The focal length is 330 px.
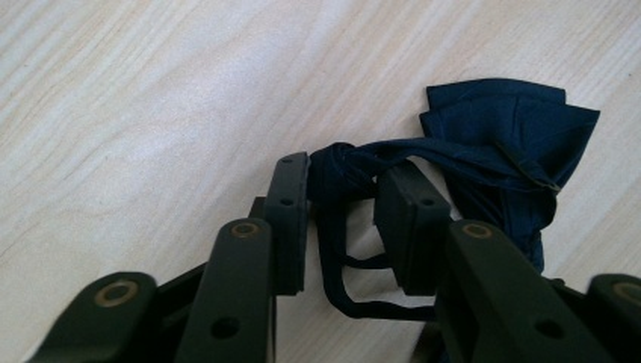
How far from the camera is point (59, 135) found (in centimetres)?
11.4

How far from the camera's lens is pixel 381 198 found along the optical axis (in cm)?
9.5

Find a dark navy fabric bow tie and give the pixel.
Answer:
[484, 152]

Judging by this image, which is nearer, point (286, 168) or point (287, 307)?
point (286, 168)

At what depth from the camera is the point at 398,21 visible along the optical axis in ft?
0.383

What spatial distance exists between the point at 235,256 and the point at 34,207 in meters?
0.096

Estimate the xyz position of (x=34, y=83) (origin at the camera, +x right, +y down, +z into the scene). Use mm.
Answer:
(-100, -34, 113)

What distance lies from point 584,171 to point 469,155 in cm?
5.8

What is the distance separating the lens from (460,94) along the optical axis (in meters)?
0.103

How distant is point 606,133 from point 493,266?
9.8 centimetres

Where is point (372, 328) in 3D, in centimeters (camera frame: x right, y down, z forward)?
(1.9, 5.3, 11.6)

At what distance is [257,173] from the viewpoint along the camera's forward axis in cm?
11.5

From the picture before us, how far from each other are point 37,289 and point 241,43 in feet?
0.368

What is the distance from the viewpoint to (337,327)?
4.56 inches

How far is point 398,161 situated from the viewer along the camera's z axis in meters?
0.095

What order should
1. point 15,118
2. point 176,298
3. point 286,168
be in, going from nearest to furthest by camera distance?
point 176,298 → point 286,168 → point 15,118

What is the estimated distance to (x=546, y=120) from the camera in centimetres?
10.1

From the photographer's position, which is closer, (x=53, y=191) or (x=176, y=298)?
(x=176, y=298)
